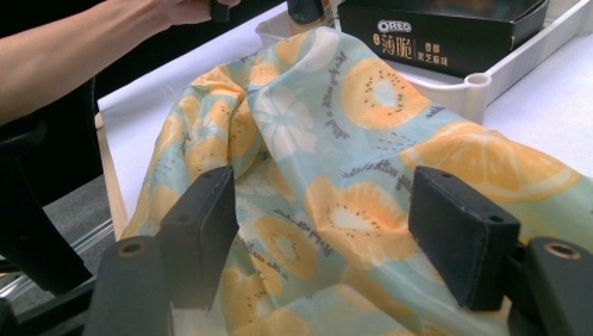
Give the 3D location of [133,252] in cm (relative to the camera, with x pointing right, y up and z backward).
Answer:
(-3.3, -1.7, -6.1)

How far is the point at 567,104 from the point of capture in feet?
0.723

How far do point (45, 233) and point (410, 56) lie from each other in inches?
22.17

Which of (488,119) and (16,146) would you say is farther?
(16,146)

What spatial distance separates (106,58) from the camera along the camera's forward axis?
0.387 m

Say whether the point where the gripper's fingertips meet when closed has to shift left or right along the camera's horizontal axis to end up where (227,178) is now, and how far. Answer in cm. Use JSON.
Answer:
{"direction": "left", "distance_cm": 3.1}

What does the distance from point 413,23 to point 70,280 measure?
63.5 cm

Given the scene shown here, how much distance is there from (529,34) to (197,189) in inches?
10.52

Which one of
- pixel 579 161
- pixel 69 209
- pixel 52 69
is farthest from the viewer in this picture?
pixel 69 209

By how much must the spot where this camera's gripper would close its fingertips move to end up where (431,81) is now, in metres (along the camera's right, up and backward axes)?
(0.116, 0.086, -0.168)

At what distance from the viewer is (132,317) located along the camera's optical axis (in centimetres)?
4.6

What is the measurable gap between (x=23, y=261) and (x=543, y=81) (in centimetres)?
68.3

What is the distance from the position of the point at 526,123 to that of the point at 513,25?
69mm

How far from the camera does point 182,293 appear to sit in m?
0.072

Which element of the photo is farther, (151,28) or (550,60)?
(151,28)

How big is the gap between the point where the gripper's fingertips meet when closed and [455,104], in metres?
0.158

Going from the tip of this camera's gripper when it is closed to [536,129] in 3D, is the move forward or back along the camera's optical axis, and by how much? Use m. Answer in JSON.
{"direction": "forward", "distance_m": 0.100}

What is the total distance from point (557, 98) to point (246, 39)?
0.424 meters

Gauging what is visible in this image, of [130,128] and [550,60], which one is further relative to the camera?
[130,128]

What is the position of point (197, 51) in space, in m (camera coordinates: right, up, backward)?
(-0.173, 0.206, -0.536)

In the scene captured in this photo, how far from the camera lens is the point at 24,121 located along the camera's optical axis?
0.393 metres

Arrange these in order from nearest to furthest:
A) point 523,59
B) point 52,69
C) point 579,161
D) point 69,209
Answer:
point 579,161, point 523,59, point 52,69, point 69,209

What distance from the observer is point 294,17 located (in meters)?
0.382

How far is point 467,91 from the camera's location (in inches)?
8.16

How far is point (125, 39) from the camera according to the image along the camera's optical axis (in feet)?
1.256

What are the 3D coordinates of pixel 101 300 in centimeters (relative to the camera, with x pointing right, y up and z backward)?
(-3.2, -2.2, -4.9)

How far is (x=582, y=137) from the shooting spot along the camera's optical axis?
19.8 cm
